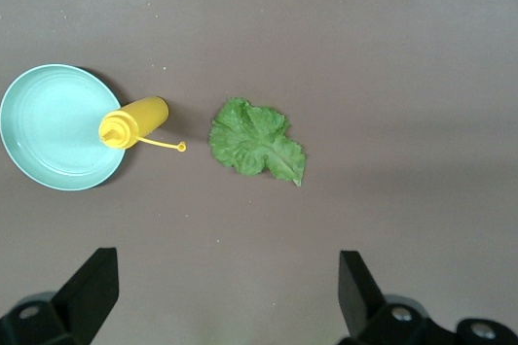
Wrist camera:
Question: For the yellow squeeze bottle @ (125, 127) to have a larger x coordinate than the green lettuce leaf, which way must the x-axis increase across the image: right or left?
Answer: left

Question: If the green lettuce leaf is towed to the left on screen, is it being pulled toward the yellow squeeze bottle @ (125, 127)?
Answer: yes

